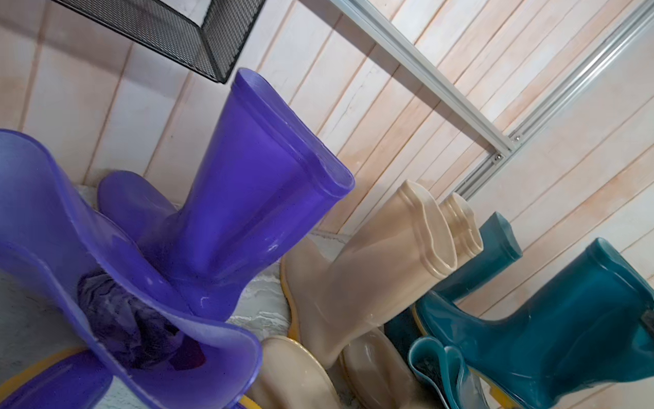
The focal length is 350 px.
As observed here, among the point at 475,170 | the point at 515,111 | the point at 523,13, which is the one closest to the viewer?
the point at 523,13

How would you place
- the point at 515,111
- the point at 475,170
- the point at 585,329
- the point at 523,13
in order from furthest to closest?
the point at 475,170, the point at 515,111, the point at 523,13, the point at 585,329

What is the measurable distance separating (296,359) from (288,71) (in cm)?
36.9

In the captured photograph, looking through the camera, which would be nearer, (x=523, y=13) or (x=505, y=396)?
(x=505, y=396)

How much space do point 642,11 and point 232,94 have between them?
85.2 centimetres

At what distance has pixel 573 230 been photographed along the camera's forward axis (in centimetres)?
70.8

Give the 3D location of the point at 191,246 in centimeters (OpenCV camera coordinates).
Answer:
(-13.8, 4.2, 37.4)

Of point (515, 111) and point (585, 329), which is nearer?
point (585, 329)

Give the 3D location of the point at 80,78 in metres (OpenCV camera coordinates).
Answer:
(-0.274, -0.131, 0.434)

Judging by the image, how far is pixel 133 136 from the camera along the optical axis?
0.50m

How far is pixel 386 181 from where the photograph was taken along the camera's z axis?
0.77 m

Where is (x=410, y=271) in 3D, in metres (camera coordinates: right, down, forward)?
(0.091, 0.068, 0.361)

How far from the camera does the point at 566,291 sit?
39.9 cm

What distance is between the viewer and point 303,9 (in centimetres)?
47.1

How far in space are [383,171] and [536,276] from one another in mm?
427

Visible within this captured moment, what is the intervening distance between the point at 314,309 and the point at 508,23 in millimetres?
569

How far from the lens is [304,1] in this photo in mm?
465

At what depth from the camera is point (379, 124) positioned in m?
0.66

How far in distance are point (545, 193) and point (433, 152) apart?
0.944ft

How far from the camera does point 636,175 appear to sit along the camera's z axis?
25.46 inches

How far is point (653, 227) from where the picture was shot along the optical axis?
0.61 m

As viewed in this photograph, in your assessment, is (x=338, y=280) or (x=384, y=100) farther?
(x=384, y=100)

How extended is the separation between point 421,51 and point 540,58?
0.986 ft
